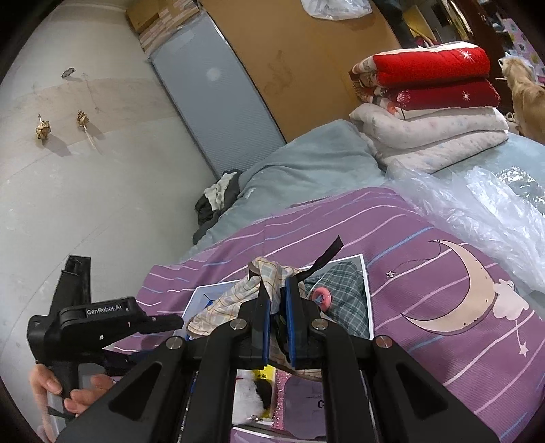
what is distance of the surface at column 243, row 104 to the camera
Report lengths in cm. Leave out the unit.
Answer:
89.8
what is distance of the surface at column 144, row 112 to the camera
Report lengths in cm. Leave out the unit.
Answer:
70.5
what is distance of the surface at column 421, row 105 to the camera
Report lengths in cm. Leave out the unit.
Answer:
39.9
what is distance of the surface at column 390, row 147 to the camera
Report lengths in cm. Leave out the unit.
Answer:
56.3
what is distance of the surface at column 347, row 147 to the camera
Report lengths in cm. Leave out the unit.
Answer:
64.4
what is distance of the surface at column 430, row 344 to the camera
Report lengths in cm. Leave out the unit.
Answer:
12.2
